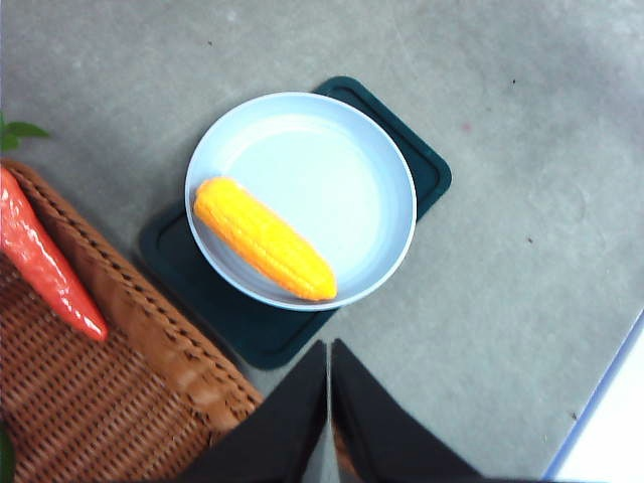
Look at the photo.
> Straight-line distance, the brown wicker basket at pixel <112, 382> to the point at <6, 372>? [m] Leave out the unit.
0.074
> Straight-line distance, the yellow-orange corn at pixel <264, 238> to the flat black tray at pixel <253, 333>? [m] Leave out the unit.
0.080
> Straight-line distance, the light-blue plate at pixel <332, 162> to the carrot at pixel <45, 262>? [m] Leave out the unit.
0.250
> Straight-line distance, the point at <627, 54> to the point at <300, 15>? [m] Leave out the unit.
0.401
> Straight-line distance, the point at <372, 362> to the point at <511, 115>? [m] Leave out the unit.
0.309
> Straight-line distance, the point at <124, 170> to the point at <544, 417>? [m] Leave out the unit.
0.427
